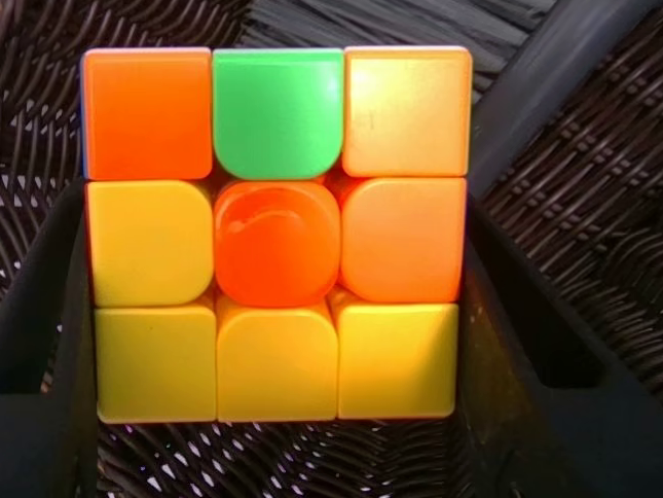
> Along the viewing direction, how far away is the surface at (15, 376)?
Maybe 8.3cm.
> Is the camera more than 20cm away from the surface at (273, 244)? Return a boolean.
false
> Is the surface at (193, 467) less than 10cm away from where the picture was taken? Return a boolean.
false
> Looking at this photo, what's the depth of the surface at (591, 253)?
21.4cm, roughly.
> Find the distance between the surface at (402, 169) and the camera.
The depth is 10.8cm.
